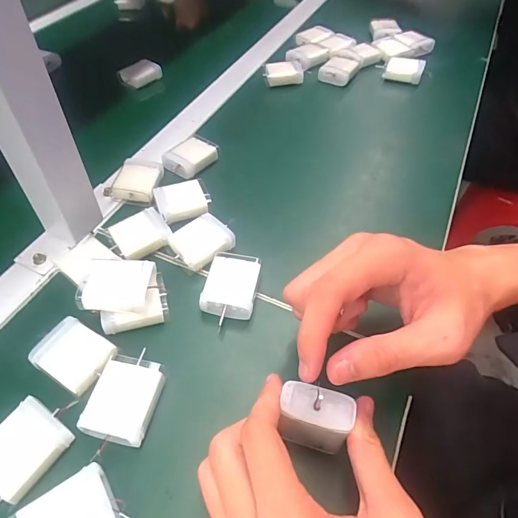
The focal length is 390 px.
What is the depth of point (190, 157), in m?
0.414
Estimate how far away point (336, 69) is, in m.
0.538
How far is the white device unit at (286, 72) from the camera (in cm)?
54.6
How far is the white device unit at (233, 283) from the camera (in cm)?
31.8
